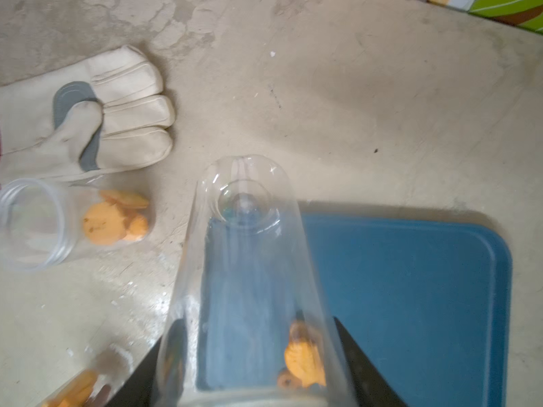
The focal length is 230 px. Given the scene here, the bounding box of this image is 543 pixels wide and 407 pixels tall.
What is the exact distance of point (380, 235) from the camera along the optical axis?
0.253 m

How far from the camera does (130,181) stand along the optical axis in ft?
0.881

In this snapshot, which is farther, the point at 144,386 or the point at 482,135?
the point at 482,135

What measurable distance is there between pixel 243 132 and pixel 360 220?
0.518 ft

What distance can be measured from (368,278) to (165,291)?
0.232 m

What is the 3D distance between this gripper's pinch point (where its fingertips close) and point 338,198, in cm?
19.1

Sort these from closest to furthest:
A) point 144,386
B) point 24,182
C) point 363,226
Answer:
point 144,386 → point 24,182 → point 363,226

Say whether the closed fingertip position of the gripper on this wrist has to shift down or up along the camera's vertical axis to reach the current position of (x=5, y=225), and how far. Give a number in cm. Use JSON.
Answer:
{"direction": "up", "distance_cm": 3.5}

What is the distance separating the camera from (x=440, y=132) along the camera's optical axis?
25.6cm

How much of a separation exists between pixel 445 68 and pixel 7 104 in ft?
1.731

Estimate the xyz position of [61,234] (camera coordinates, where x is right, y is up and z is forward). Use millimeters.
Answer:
(-148, -20, 148)

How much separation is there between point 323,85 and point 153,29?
0.714 feet

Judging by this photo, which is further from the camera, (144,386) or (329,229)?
(329,229)

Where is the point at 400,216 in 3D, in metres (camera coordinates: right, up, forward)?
(0.136, -0.013, 0.256)

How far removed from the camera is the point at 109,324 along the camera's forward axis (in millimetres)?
269

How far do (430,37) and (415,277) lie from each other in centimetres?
23.8

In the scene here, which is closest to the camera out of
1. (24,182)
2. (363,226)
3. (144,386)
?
(144,386)

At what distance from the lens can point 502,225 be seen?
0.829 ft

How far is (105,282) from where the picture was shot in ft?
0.884

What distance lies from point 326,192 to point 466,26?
0.215 meters

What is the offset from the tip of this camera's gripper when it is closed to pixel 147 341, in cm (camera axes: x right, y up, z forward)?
(-14.5, -10.7, 17.2)

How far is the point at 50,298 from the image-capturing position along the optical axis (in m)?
0.273

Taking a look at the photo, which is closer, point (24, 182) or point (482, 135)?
point (24, 182)

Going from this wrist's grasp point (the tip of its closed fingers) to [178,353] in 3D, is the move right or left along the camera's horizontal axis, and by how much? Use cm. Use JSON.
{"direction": "left", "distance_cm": 2.3}

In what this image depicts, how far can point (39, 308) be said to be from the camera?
0.897 feet

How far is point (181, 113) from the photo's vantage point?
0.267 meters

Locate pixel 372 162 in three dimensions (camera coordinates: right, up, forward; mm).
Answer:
(108, 41, 258)
